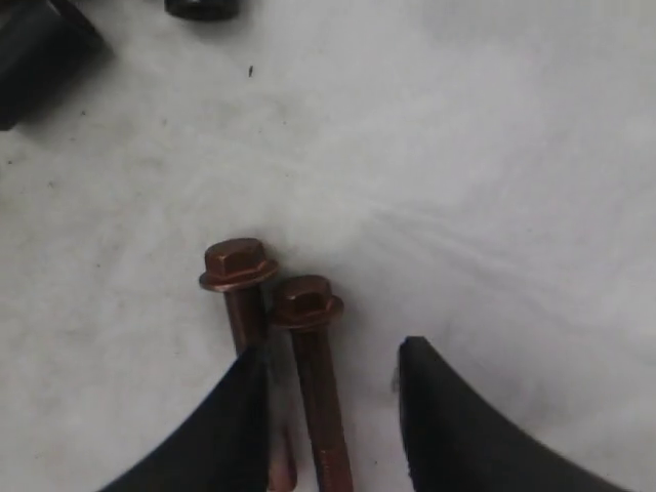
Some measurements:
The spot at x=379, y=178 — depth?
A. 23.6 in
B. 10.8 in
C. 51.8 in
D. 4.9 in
D
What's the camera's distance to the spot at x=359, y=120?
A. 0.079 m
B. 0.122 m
B
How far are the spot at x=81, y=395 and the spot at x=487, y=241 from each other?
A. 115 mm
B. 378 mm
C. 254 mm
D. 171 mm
A
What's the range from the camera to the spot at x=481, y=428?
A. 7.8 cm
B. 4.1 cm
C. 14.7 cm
A
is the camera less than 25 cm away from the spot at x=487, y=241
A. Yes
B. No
A
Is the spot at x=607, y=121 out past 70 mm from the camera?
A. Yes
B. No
A
